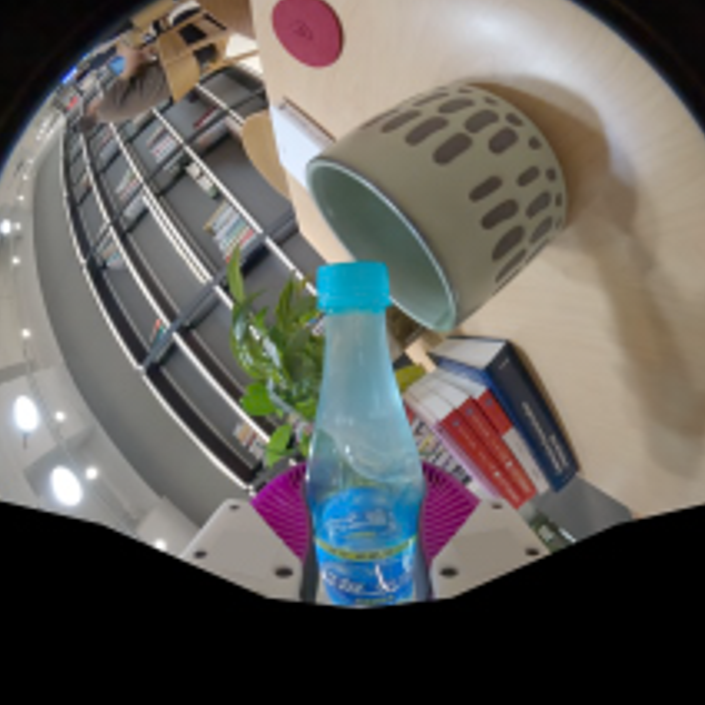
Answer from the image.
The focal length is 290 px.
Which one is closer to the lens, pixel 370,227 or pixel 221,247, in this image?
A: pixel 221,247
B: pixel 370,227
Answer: B
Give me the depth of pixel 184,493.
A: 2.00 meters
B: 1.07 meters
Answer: A
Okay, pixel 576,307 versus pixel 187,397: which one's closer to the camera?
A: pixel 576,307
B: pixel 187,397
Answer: A
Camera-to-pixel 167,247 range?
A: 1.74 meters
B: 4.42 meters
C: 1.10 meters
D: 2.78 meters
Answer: A
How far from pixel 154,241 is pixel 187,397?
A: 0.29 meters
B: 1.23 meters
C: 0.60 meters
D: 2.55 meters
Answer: B
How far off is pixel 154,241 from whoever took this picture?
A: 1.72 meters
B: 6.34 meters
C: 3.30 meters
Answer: A
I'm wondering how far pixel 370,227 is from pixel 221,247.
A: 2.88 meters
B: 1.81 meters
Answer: B
